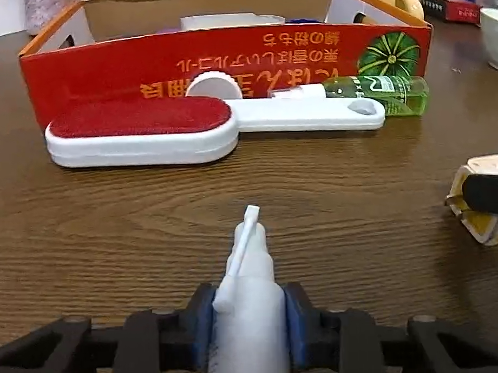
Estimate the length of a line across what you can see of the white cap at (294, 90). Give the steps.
Actual size ~ 3.9 cm
Endpoints: (272, 91), (325, 90)
Size in the image = sqrt((325 - 272)**2 + (91 - 90)**2) = 53 px
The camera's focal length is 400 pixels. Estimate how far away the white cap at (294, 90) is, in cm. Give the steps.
Distance = focal length * actual size / size in the image = 400 * 3.9 / 53 = 29.4 cm
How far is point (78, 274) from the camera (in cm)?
18.7
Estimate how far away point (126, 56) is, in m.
0.269
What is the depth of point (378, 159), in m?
0.264
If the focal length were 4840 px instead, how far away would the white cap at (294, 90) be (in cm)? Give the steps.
Distance = focal length * actual size / size in the image = 4840 * 3.9 / 53 = 356.2 cm
